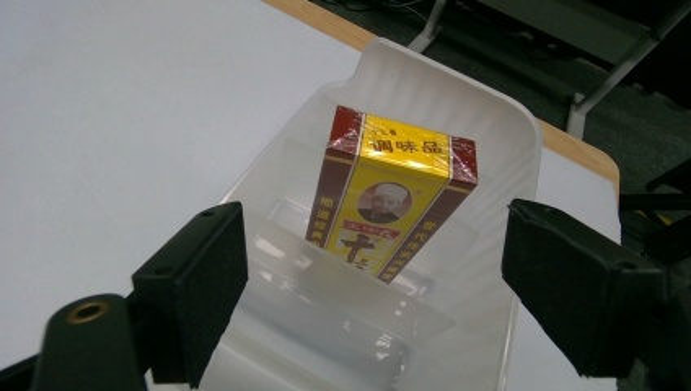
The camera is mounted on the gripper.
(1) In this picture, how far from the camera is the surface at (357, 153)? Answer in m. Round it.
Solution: 0.13m.
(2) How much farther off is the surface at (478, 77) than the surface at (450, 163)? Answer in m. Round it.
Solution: 1.48m.
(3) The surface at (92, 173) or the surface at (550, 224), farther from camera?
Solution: The surface at (92, 173).
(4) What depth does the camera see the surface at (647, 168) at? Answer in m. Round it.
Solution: 1.51m.
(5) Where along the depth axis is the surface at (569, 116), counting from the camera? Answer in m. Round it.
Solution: 1.58m.
